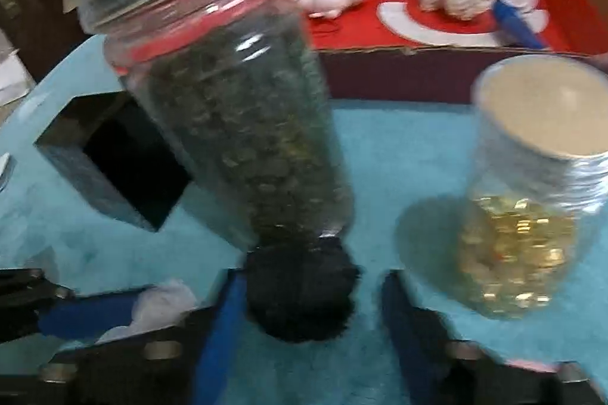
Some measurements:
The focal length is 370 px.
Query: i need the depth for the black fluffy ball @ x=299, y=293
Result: 10.9 cm.
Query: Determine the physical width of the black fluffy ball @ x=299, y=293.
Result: 3.6 cm.
